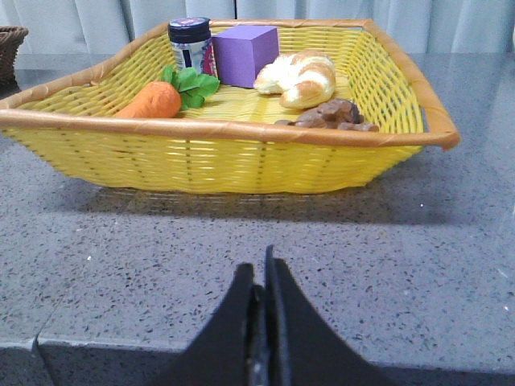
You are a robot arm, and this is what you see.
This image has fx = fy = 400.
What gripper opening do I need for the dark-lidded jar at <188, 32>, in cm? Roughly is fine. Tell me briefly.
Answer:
It's about 5 centimeters across.
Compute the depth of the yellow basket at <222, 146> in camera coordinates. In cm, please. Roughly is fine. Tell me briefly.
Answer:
24 centimeters or so.
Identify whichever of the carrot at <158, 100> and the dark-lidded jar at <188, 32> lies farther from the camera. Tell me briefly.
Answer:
I'd go with the dark-lidded jar.
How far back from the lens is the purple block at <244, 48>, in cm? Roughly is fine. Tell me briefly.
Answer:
It's 47 centimeters away.
